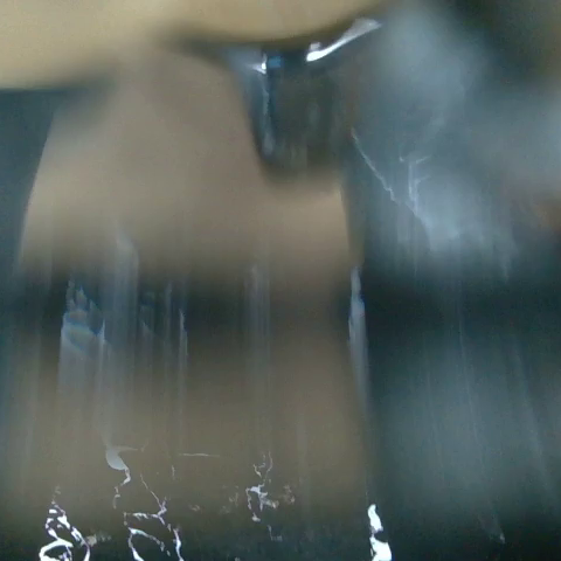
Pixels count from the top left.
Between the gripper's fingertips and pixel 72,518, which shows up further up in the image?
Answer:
the gripper's fingertips
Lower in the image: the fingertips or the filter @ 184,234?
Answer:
the fingertips
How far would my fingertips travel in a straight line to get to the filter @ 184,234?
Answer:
1.5 inches
